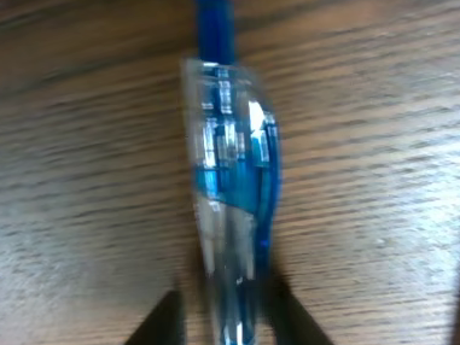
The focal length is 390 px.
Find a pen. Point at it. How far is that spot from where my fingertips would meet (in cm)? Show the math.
Where the fingertips would meet: pixel (229, 310), depth ≈ 9.5 cm
Pen: pixel (230, 117), depth ≈ 6.6 cm
Ahead = object depth - fingertip depth = 6.6 - 9.5 = -2.9 cm
Right of the fingertips ≈ 0.0 cm
Down from the fingertips ≈ -4.3 cm
Straight-line distance = sqrt(ahead^2 + right^2 + down^2) = sqrt((-2.9)^2 + 0.0^2 + (-4.3)^2) = 5.2 cm
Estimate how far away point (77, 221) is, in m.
0.09
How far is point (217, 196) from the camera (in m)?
0.07
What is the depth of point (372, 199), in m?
0.08
